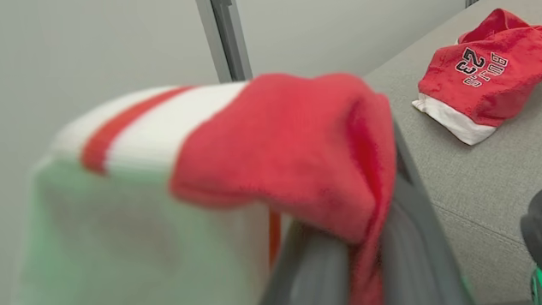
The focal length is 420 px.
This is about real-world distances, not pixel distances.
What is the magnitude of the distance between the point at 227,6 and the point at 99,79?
24.0 centimetres

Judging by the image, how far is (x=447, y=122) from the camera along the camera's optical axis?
1.504 feet

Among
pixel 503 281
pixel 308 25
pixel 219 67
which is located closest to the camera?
pixel 503 281

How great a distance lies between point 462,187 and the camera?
16.86 inches

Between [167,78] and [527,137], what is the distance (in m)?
0.55

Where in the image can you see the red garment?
(290, 146)

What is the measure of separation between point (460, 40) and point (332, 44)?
472mm

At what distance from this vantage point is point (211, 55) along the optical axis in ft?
2.51

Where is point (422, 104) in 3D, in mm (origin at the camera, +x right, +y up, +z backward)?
(199, 62, -530)

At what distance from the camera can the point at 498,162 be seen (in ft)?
1.40

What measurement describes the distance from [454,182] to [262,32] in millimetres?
518

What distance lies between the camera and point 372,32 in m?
1.06

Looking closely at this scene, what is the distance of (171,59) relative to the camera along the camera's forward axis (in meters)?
0.72

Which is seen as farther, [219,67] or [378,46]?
[378,46]

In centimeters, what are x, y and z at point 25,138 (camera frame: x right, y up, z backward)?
(-31.0, 2.2, -62.1)

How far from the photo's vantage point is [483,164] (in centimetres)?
43.1

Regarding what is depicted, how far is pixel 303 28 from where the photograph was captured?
35.02 inches
